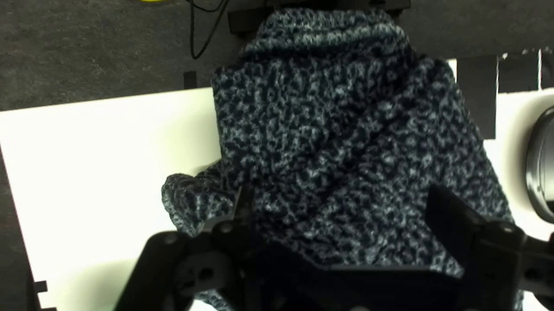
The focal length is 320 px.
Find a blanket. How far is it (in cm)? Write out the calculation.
Position in the image: (337, 108)
Edge pixels: (215, 107), (492, 168)
Size in pixels = sqrt((492 - 215)**2 + (168 - 107)**2) = 284 px
True size ~ 26.8 cm
Distance = focal length * true size / size in pixels = 320 * 26.8 / 284 = 30.2 cm
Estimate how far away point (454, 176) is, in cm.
28.4
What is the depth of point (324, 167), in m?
0.287
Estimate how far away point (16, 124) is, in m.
0.426
